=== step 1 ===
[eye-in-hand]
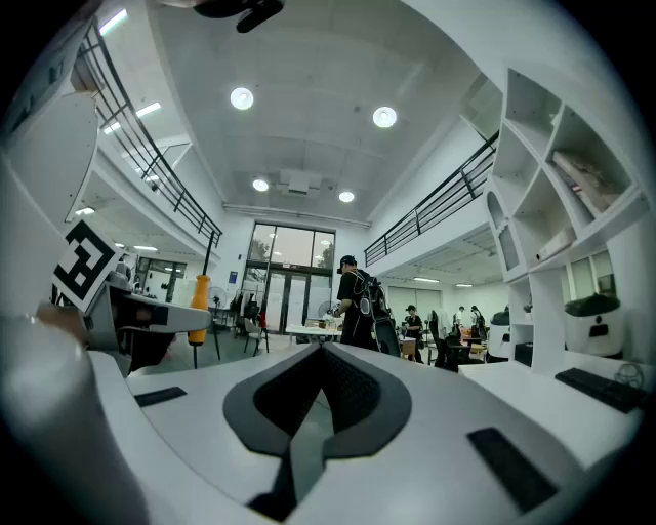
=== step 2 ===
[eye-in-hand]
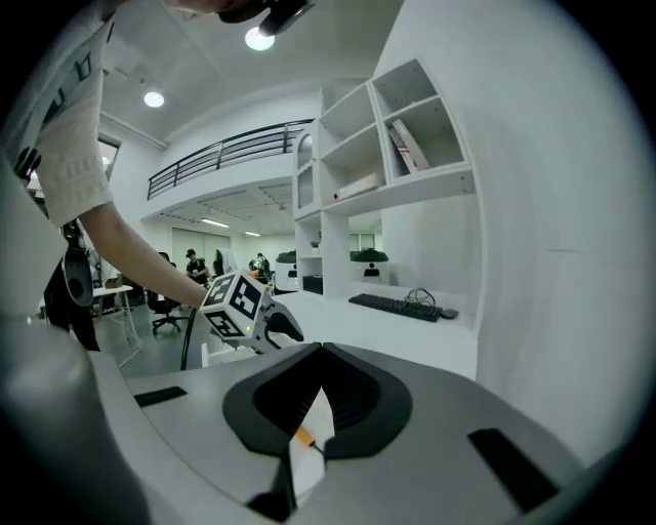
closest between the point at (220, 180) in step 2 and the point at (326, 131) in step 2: the point at (326, 131) in step 2
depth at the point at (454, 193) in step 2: 0.49 m
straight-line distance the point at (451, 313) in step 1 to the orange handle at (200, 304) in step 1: 6.97 m
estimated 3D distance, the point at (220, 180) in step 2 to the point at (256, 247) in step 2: 3.30 m
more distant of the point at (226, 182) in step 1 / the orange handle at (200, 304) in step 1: the point at (226, 182) in step 1
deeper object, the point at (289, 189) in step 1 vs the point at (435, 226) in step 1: the point at (289, 189) in step 1
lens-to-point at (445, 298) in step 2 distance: 0.59 m
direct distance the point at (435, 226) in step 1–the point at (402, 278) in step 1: 2.97 m
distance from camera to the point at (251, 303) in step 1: 4.45 m
